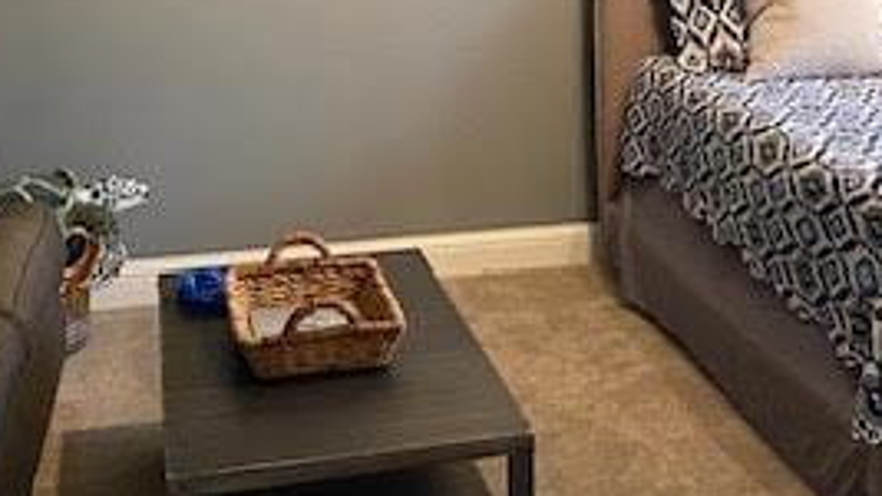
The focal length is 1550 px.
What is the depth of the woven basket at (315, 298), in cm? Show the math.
Edges: (225, 311), (404, 311)
Actual size: about 31.1 cm
Size in pixels = 404 - 225 = 179 px
Distance from the camera = focal length * actual size / size in pixels = 1550 * 31.1 / 179 = 269.3 cm
